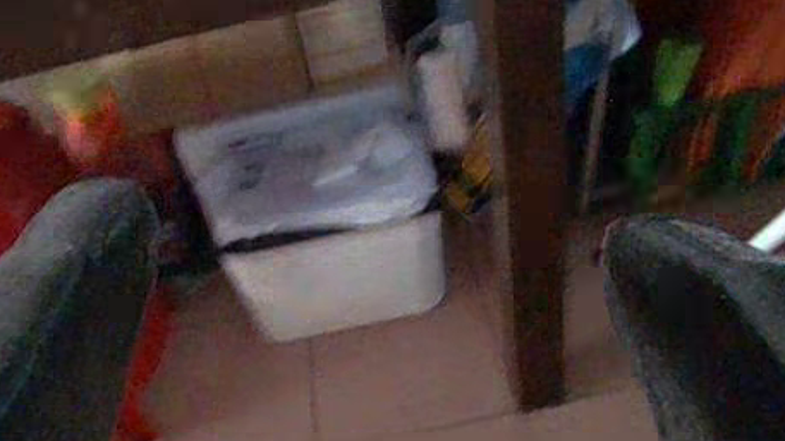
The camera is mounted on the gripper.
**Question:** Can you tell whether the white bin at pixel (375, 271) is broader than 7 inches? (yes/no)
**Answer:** Yes.

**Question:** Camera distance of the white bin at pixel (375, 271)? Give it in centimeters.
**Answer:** Close to 100.3 centimeters.

